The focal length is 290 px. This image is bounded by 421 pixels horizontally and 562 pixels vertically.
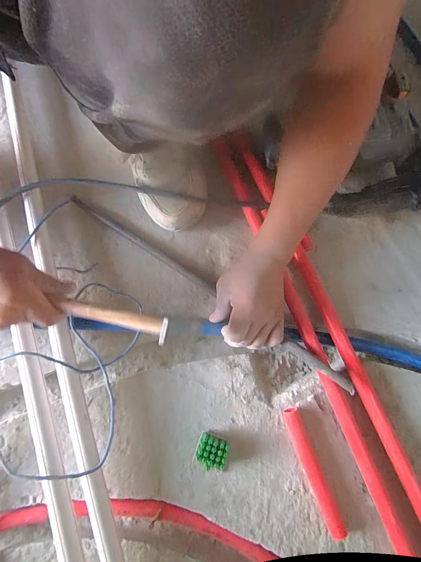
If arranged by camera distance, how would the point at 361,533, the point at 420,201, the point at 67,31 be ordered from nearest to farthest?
1. the point at 67,31
2. the point at 361,533
3. the point at 420,201

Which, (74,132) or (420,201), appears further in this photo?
(74,132)

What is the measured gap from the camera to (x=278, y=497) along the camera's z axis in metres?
0.38

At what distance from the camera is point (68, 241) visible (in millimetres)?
488

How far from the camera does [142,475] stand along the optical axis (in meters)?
0.39

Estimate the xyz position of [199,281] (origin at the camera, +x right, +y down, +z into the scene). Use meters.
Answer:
(-0.018, 0.000, 0.462)

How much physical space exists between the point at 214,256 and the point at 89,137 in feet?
1.11

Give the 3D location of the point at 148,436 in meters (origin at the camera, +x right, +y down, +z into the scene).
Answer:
(-0.086, 0.217, 0.406)

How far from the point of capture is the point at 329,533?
0.37 metres

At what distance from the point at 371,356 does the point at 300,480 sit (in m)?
0.21

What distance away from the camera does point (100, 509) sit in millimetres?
345

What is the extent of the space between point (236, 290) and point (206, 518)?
0.992 ft

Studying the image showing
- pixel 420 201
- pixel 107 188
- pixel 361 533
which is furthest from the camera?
pixel 107 188

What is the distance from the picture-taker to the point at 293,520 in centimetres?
37.7

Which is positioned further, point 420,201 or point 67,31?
point 420,201

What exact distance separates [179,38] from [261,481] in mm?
460

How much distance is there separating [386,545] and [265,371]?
0.26m

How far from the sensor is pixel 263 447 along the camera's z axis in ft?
1.31

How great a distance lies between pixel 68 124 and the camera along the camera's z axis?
557mm

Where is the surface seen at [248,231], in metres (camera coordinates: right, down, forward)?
(0.065, -0.083, 0.491)

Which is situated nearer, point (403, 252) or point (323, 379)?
point (323, 379)

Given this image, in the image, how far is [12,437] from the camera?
1.345ft

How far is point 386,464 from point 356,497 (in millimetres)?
62
